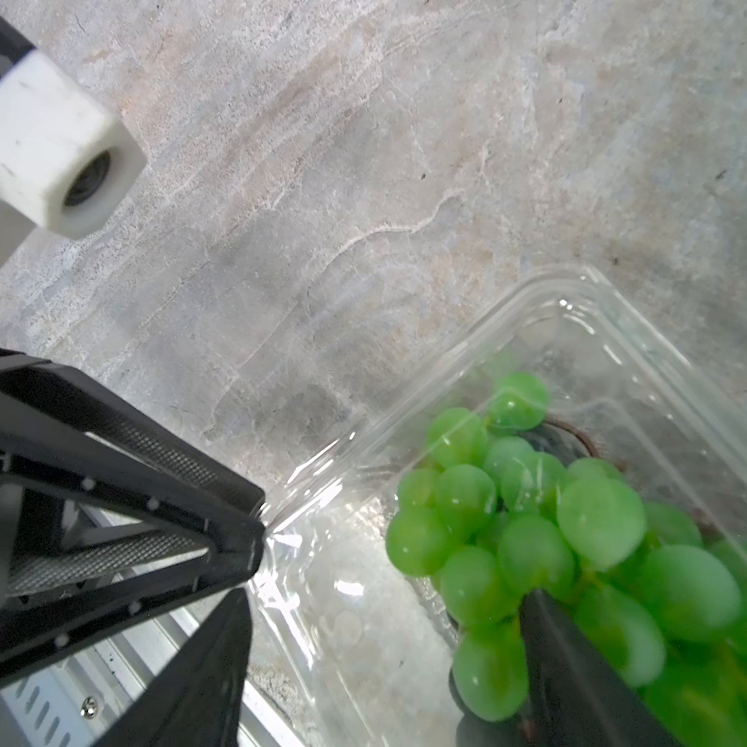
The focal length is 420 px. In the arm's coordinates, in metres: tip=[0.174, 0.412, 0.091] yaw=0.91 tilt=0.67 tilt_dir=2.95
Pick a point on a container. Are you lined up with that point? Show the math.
Container: at (358, 620)
Spot straight below the gripper: (431, 580)
Error right in the image ≈ -0.051 m
Error up in the image ≈ -0.039 m
Image right, in the arm's axes = (cos(yaw), sin(yaw)) = (cos(0.91), sin(0.91)) = (0.614, 0.790)
Image up, in the arm's axes = (-sin(yaw), cos(yaw)) = (-0.790, 0.614)
Move = error right × image right + error up × image up = -0.051 × (0.614, 0.790) + (-0.039) × (-0.790, 0.614) = (-0.001, -0.064) m
Target = tip + move = (0.174, 0.412) + (-0.001, -0.064) = (0.173, 0.348) m
Length of the move = √((-0.001)² + (-0.064)²) = 0.064 m
Lined up (within 0.02 m)? 0.064 ≥ 0.02, so no
